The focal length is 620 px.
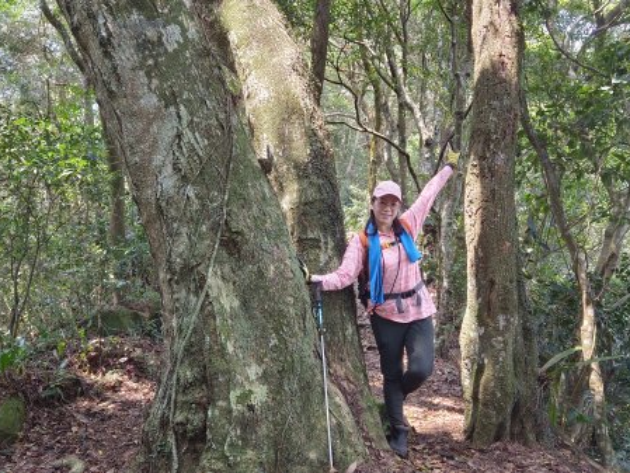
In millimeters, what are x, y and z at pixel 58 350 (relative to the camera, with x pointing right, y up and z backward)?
(-2510, -1111, -6102)

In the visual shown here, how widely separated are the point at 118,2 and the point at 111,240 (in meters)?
5.76

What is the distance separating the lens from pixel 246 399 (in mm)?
3036

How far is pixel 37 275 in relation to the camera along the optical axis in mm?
6569

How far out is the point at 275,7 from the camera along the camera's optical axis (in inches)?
205

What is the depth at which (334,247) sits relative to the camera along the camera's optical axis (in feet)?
14.8

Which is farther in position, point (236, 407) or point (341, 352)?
point (341, 352)

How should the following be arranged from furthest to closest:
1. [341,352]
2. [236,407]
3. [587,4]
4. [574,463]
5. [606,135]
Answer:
[587,4] > [606,135] > [574,463] > [341,352] > [236,407]

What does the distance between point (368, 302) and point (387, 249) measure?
1.43 feet

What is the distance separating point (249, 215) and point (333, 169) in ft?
5.11

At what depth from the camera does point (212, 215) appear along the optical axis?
3.17 m

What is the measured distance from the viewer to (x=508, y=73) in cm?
464

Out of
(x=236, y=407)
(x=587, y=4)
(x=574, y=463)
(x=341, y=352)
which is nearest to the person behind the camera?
(x=236, y=407)

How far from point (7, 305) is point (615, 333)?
25.4 ft

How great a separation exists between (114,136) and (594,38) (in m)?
9.30

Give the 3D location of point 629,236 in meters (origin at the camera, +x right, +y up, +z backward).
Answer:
(9.34, 0.00, -18.48)

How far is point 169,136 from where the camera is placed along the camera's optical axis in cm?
318

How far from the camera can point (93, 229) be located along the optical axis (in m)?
8.03

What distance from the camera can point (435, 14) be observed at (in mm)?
13475

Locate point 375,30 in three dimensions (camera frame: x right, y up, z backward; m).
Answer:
(1.09, 3.72, -11.23)

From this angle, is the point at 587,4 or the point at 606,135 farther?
the point at 587,4

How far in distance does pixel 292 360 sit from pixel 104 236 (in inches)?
224

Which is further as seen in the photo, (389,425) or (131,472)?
(389,425)
